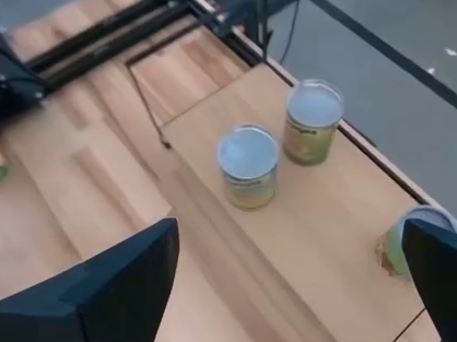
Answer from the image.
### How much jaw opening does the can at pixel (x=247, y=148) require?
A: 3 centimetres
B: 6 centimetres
B: 6 centimetres

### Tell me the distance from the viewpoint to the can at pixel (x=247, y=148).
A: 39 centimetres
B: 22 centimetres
A: 39 centimetres

